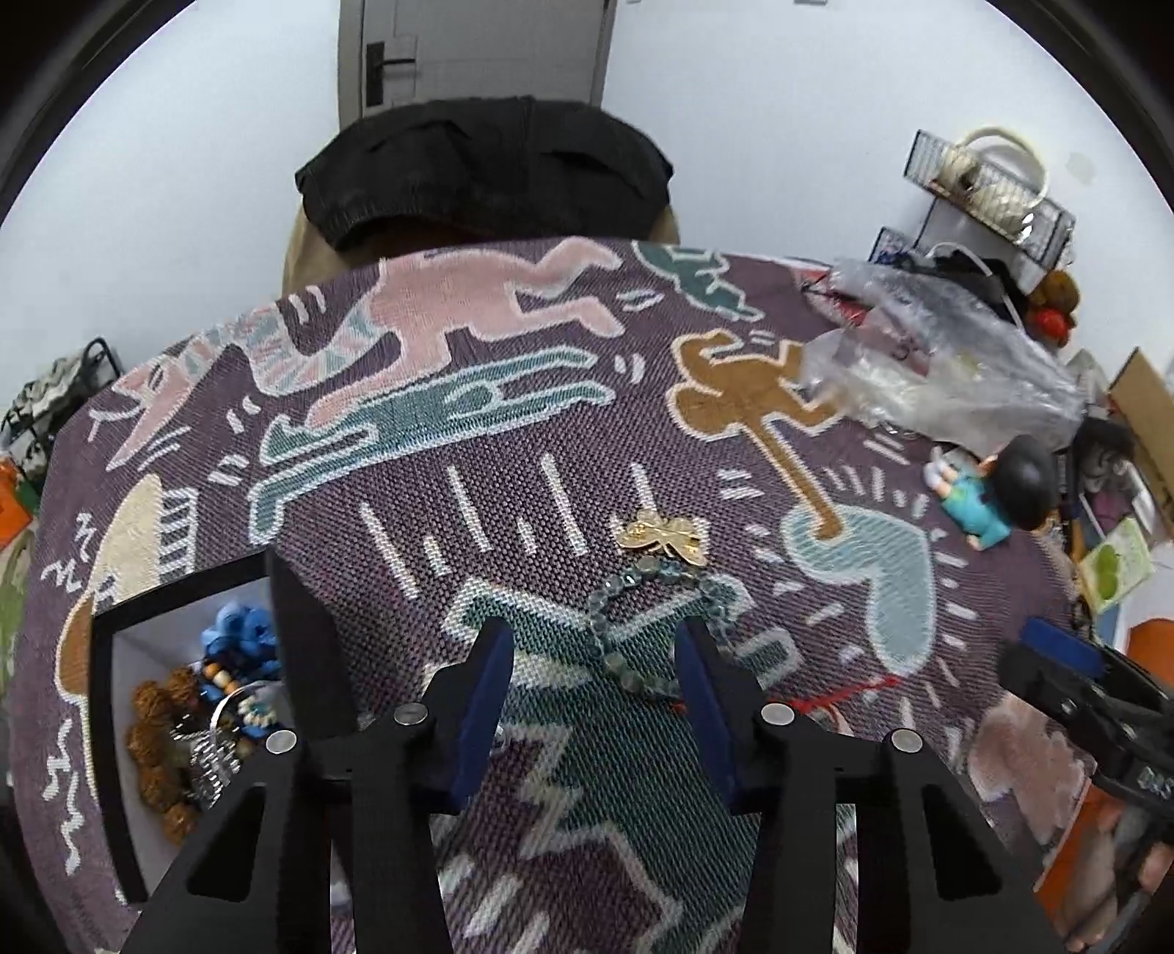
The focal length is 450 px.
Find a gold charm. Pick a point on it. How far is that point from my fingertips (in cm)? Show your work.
Where the fingertips would meet: at (590, 628), depth ≈ 13.1 cm
Gold charm: at (674, 534), depth ≈ 20.6 cm
Forward = object depth - fingertip depth = 20.6 - 13.1 = 7.5 cm
Right of the fingertips ≈ 3.9 cm
Down from the fingertips ≈ -2.4 cm
Straight-line distance = √(forward² + right² + down²) = √(7.5² + 3.9² + (-2.4)²) = 8.8 cm
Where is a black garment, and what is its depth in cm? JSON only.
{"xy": [523, 166], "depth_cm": 42.1}
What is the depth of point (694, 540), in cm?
20.3
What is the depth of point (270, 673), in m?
0.13
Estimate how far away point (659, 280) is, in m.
0.36
